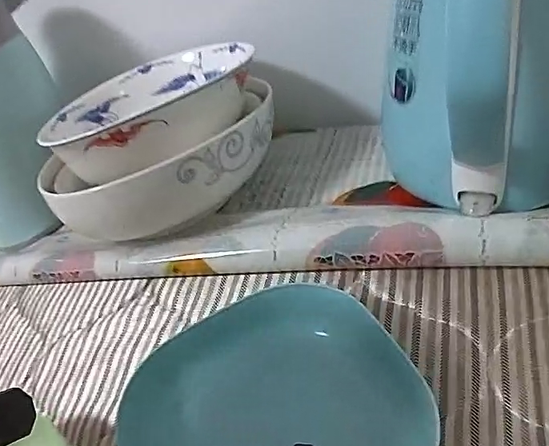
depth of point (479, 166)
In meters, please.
The scene depth at point (479, 166) is 0.264m.
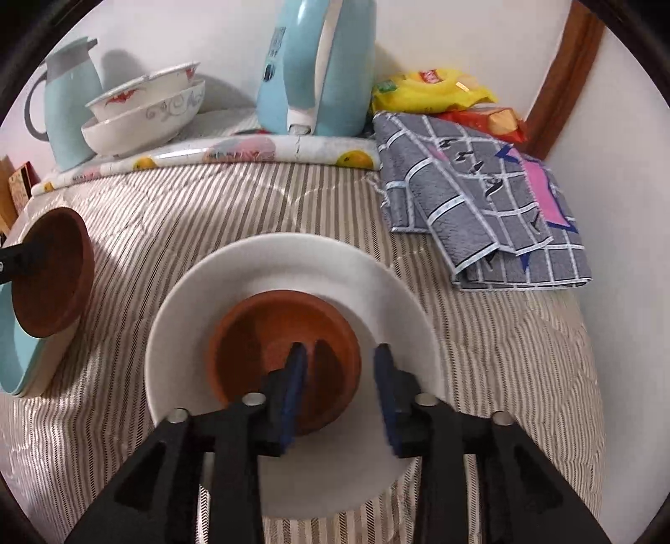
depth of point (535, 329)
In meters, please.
The scene depth at point (535, 329) is 0.191m.
